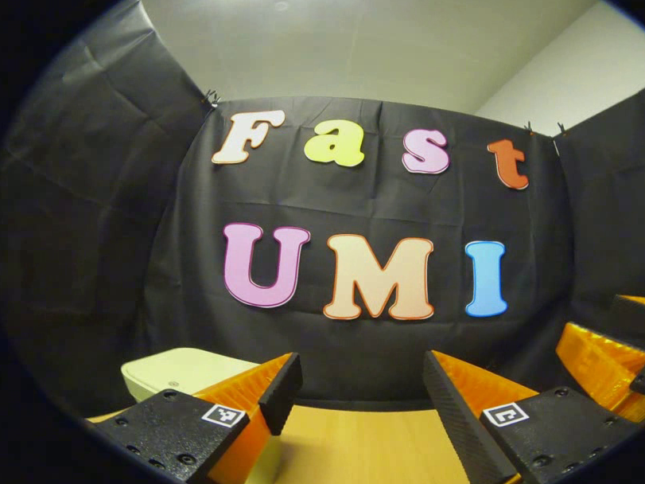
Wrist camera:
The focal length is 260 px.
How much distance separates the camera from pixel (257, 189)? Answer in a sentence.
Along the camera's viewing axis, pixel (257, 189) is 82.9 centimetres out.

Which is farther out, pixel (429, 357) or pixel (303, 90)? Answer in a sentence.
Between pixel (429, 357) and pixel (303, 90), the greater distance from the camera belongs to pixel (303, 90).

I'm trying to tell which is farther from the camera, pixel (233, 353) or pixel (231, 130). Answer in a sentence.
Checking pixel (233, 353) against pixel (231, 130), the farther from the camera turns out to be pixel (231, 130).

I'd like to know the distance between pixel (233, 353) and pixel (326, 405). Answer in a sentence.
The straight-line distance between pixel (233, 353) and pixel (326, 405) is 36.2 centimetres.

Is pixel (326, 405) at less than 36 centimetres from the camera?
No

How far apart are pixel (257, 189) and pixel (429, 357) in real space, point to point? Answer in a sentence.
From pixel (257, 189) to pixel (429, 357) it is 81.1 centimetres.

Find out if pixel (367, 408) is farther than 50 centimetres from the camera
Yes

